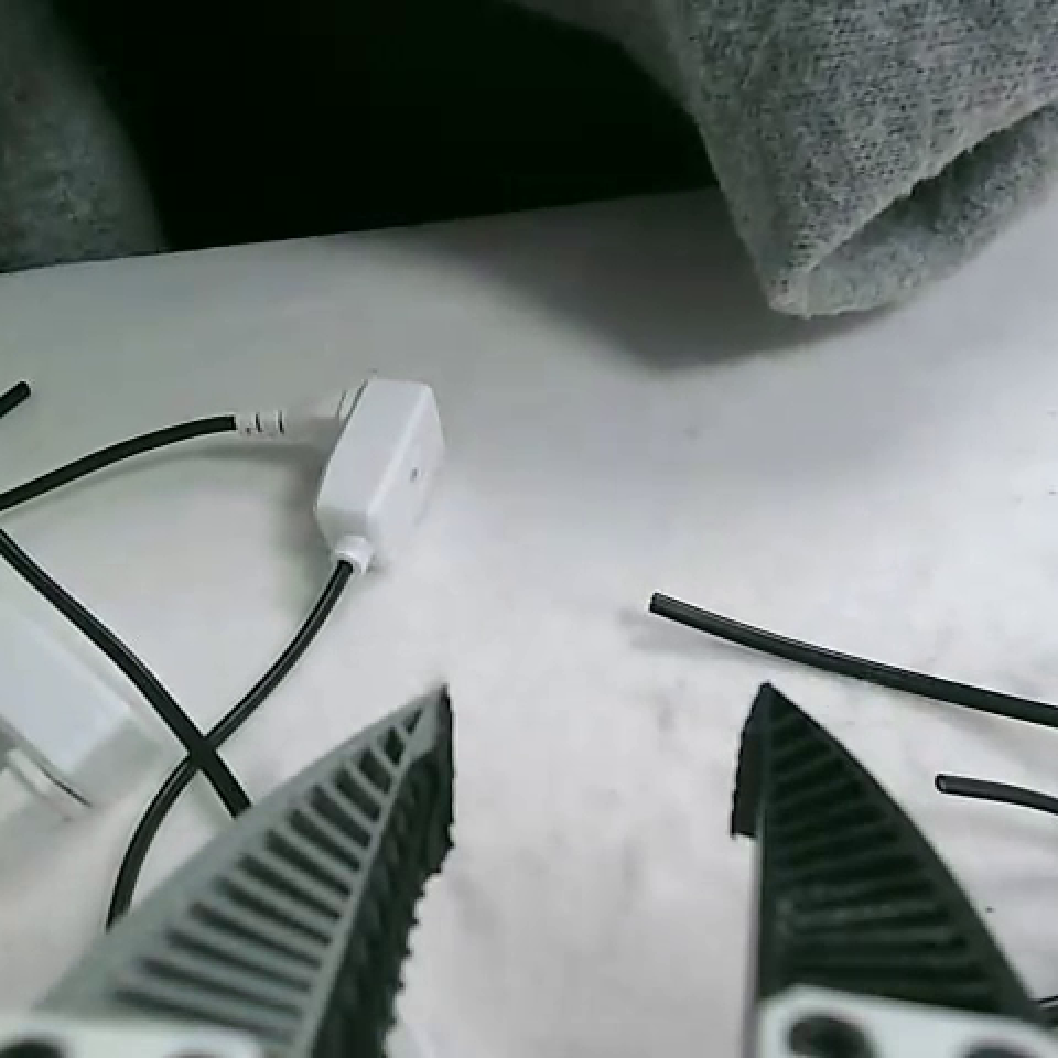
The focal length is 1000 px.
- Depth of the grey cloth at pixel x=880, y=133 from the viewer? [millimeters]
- It's roughly 257 mm from the lens.
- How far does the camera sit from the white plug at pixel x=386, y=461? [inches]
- Maybe 9.8 in.
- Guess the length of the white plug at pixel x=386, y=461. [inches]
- It measures roughly 1.9 in.
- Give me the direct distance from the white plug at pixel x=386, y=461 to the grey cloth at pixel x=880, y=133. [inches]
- Around 6.0 in.
